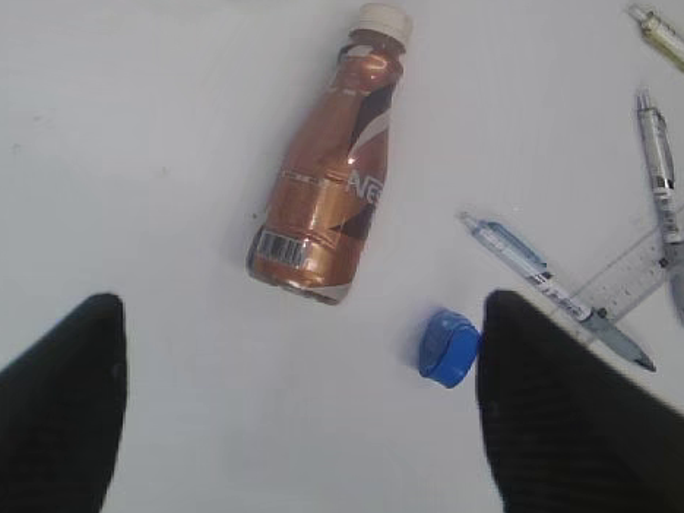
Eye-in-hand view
- Fingers up or down in cam image for the blue pencil sharpener: down
- viewer distance to the blue pencil sharpener: 388 mm
- distance from fingertips to the brown coffee bottle: 244 mm
- the blue pencil sharpener left/right from fingers: 82 mm right
